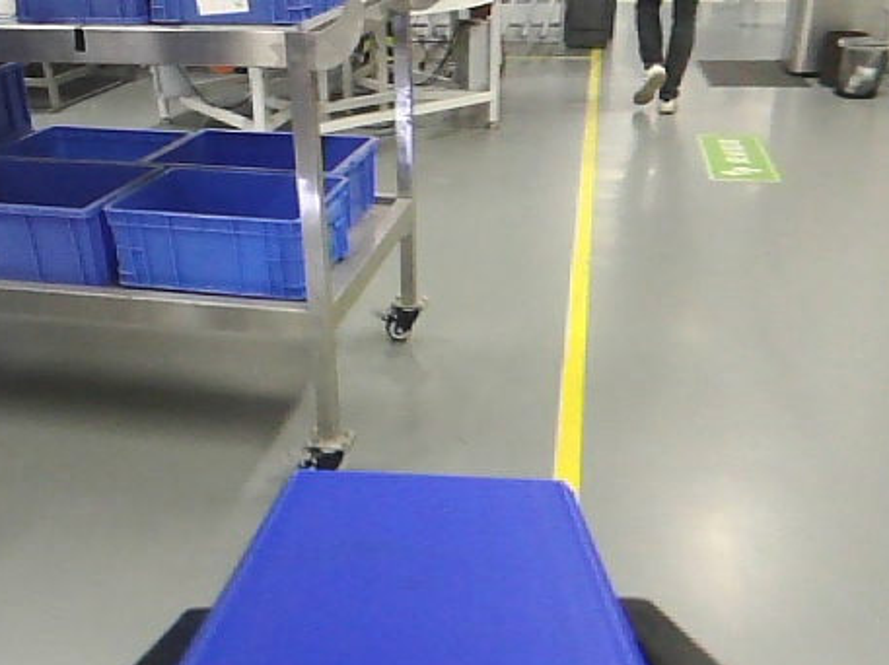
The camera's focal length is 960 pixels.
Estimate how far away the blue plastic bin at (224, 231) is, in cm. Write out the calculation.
Physical size ≈ 38.8 cm
Endpoints: (109, 225), (301, 236)
Size in pixels = sqrt((301 - 109)^2 + (236 - 225)^2) = 192 px
Distance = focal length * physical size / size in pixels = 960 * 38.8 / 192 = 194.0 cm
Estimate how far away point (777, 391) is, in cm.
233.1
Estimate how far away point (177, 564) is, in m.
1.78
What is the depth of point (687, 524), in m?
1.88
